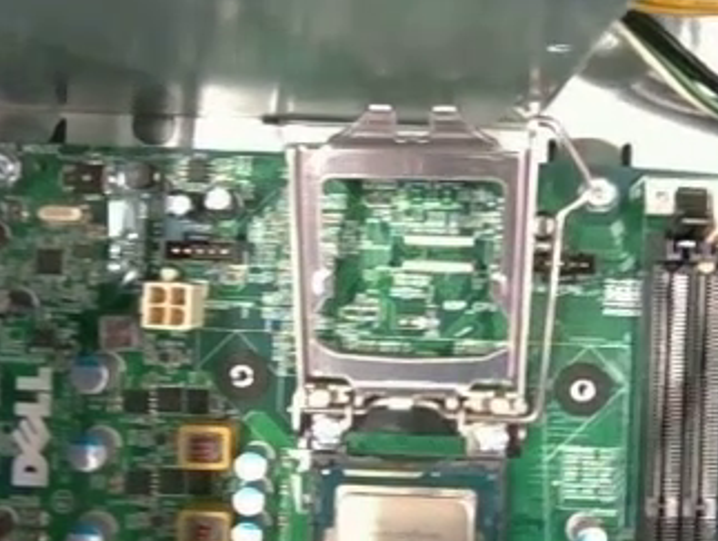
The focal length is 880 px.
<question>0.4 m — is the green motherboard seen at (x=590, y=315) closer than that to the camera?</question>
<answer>Yes</answer>
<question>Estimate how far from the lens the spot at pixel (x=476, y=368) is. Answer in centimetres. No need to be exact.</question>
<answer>I'd say 19 cm.</answer>
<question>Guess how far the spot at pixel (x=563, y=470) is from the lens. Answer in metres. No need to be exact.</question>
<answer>Somewhere near 0.19 m.</answer>
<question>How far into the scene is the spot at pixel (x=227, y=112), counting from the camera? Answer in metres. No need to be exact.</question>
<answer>That's 0.20 m.</answer>
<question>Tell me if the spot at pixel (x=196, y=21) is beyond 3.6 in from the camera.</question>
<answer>Yes</answer>
